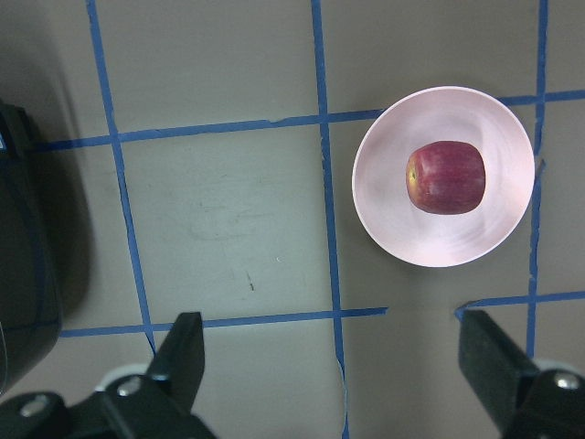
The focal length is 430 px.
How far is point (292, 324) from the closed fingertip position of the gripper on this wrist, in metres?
0.383

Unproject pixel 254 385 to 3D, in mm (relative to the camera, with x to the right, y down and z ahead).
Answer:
(-58, 216, 551)

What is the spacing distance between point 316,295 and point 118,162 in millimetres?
279

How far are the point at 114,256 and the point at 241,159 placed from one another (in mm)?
195

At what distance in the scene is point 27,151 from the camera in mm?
479

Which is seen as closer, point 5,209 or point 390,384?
point 5,209

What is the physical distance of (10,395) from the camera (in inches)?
22.03

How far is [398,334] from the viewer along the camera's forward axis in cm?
53.2

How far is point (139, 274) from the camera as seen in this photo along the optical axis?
0.518 metres

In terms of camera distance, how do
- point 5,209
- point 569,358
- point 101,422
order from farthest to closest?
1. point 569,358
2. point 5,209
3. point 101,422

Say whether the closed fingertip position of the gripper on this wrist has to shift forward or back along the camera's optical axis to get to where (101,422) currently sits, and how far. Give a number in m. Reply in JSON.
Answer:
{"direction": "back", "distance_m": 0.067}

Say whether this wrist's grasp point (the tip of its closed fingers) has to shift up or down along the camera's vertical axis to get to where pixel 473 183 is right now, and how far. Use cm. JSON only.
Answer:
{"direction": "up", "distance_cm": 7.2}

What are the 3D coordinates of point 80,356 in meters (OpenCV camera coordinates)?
(-0.280, 0.177, 0.545)

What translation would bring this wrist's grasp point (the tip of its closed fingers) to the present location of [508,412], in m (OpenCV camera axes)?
(0.042, 0.012, -0.049)

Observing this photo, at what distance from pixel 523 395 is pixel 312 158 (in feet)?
1.299

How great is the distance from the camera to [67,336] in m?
0.538

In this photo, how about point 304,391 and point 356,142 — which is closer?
point 356,142

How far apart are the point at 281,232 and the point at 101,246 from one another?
8.47 inches

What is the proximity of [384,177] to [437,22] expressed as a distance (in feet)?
0.563

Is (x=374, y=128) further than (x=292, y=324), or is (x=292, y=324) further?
(x=292, y=324)

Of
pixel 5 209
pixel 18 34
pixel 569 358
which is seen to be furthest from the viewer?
pixel 569 358

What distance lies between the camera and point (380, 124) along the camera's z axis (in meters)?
0.452

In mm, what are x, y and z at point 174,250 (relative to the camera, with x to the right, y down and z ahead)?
(-150, 38, 511)

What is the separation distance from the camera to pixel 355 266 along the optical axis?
513mm

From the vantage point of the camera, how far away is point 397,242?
0.487 metres

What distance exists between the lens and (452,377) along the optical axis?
544 millimetres

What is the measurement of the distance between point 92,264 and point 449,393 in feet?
1.558
